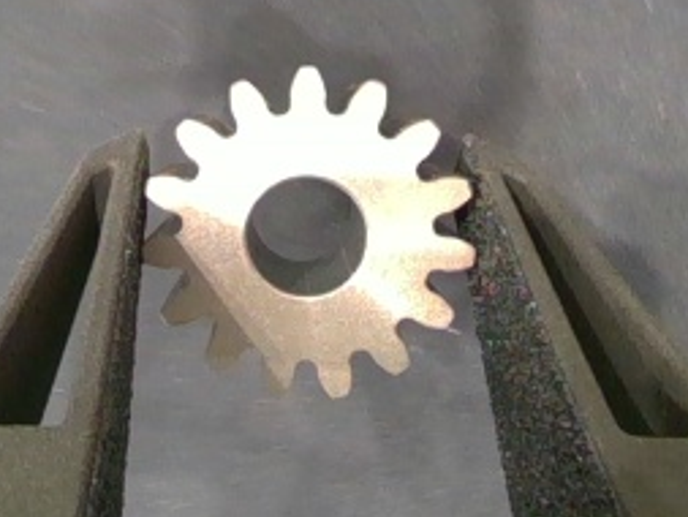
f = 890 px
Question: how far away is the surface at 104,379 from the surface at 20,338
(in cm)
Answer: About 1.1 cm apart.

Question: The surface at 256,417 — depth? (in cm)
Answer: It's 18.0 cm away.

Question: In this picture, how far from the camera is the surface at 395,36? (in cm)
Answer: About 16.2 cm.

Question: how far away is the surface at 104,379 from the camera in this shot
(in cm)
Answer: The depth is 8.0 cm.

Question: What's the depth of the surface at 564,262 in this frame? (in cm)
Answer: 10.3 cm, roughly.

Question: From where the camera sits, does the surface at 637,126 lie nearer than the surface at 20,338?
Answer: No

